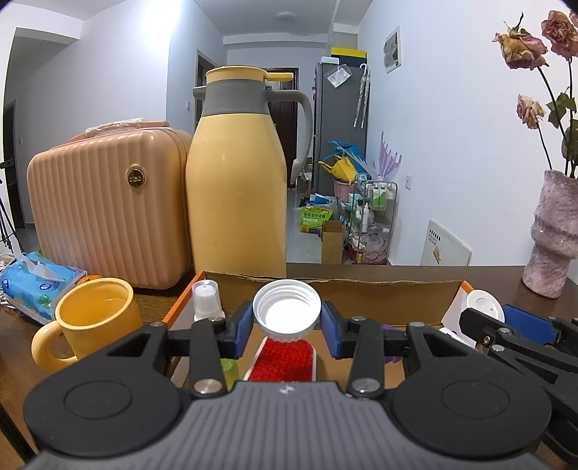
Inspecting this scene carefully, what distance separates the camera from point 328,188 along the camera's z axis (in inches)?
112.64

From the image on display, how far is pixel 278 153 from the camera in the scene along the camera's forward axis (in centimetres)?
33.5

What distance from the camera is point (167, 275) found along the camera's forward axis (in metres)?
0.349

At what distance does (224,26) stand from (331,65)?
2062mm

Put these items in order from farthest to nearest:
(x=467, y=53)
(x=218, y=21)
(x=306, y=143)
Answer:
(x=218, y=21)
(x=467, y=53)
(x=306, y=143)

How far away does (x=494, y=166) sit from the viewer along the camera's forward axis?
77.0 cm

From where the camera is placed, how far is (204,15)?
2480 mm

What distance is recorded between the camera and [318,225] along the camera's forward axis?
2556 millimetres

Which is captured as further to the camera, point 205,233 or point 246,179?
point 205,233

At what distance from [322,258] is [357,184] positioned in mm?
638

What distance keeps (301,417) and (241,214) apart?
0.956ft

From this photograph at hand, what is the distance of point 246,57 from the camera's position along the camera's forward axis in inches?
144.03

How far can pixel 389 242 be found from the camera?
1965 millimetres

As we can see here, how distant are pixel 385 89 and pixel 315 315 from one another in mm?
2376

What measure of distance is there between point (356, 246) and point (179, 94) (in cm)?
233.6

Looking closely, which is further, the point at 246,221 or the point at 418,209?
the point at 418,209

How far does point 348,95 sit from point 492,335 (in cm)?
289.5

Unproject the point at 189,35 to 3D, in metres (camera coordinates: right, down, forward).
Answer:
(-1.113, -2.319, 2.252)

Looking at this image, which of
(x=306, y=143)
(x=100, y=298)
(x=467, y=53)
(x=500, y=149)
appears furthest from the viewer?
(x=467, y=53)

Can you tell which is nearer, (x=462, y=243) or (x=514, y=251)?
(x=514, y=251)

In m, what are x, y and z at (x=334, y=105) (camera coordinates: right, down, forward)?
(0.485, -1.416, 2.545)

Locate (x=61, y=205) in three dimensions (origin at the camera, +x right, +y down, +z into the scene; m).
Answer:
(-0.344, -0.053, 0.302)

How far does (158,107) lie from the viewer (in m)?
2.135
